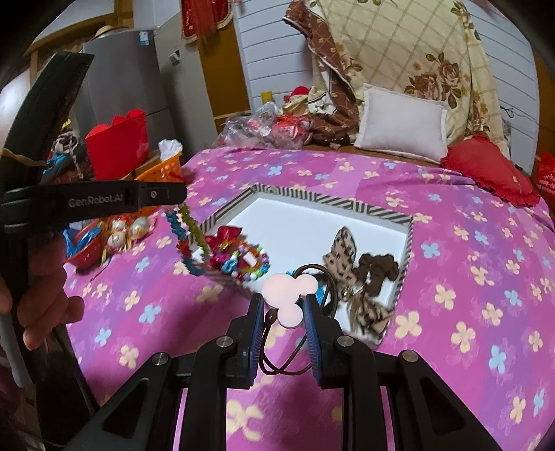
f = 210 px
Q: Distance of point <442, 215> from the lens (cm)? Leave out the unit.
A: 34.8
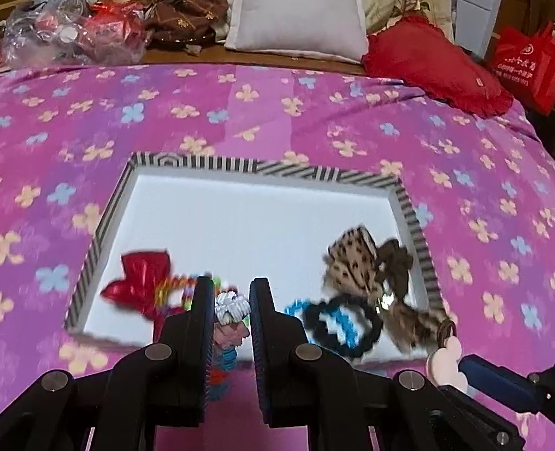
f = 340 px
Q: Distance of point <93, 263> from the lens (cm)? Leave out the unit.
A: 27.4
